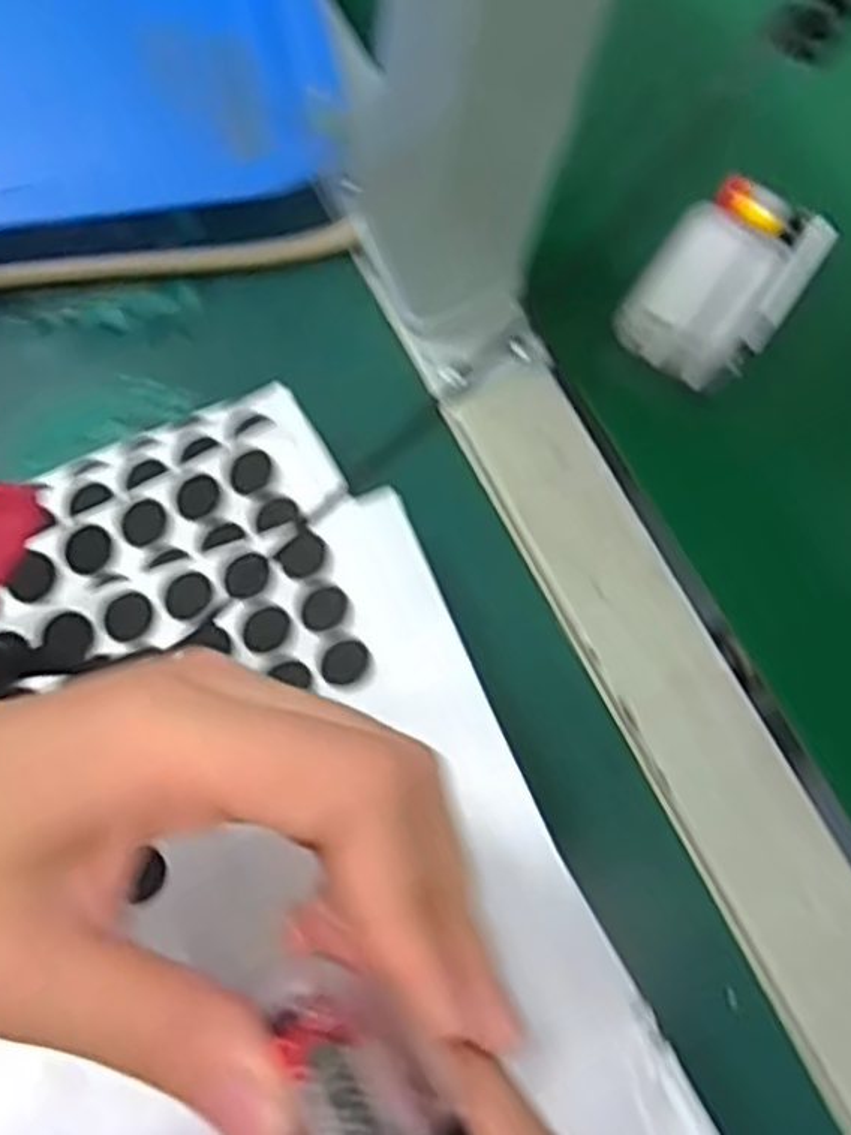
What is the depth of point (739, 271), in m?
0.34
